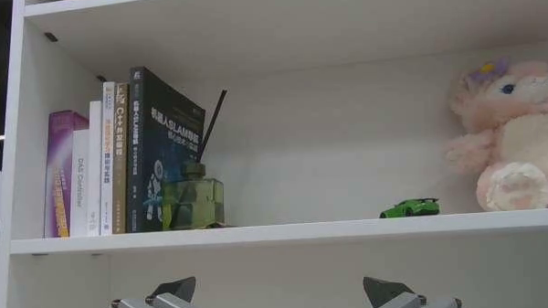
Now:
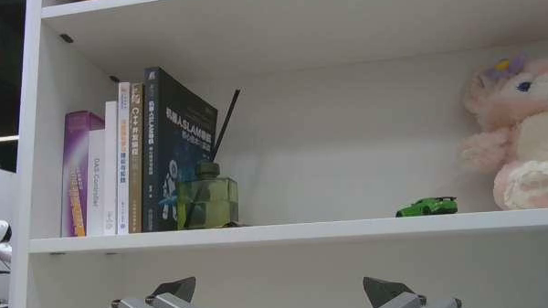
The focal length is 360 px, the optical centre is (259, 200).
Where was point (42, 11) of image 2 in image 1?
[25, 9]
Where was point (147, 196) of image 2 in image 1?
[131, 196]
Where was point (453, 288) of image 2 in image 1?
[438, 289]
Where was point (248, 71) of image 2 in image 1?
[236, 72]
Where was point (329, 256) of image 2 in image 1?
[315, 257]
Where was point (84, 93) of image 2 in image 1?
[69, 93]
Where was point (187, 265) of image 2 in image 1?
[175, 266]
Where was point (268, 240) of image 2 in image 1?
[251, 241]
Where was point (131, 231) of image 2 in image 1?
[114, 232]
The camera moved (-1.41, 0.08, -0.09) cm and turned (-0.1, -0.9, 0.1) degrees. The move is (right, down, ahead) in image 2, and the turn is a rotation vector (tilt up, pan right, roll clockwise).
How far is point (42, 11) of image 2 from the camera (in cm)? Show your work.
Match in image 1: (25, 9)
Lens distortion: small
Corrected for the turn = (25, 9) rotated by (0.1, 0.9, -0.1) degrees = (32, 11)
Parallax in x = 32 − 42 = -10 px
Pixels from centre = 32 − 259 = -227 px
Depth = (focal length × move right − pixels from centre × move ahead) ÷ parallax = (360 × (-1.41) − (-227) × (-0.09)) ÷ (-10) = (-507.6 − 20.43) ÷ (-10) = -528.03 ÷ (-10) = 52.8 cm
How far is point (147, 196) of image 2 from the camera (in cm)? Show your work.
Match in image 1: (131, 196)
Lens distortion: small
Corrected for the turn = (131, 196) rotated by (0.1, 0.9, -0.1) degrees = (137, 196)
Parallax in x = 137 − 147 = -10 px
Pixels from centre = 137 − 259 = -122 px
Depth = (focal length × move right − pixels from centre × move ahead) ÷ parallax = (360 × (-1.41) − (-122) × (-0.09)) ÷ (-10) = (-507.6 − 10.98) ÷ (-10) = -518.58 ÷ (-10) = 51.9 cm
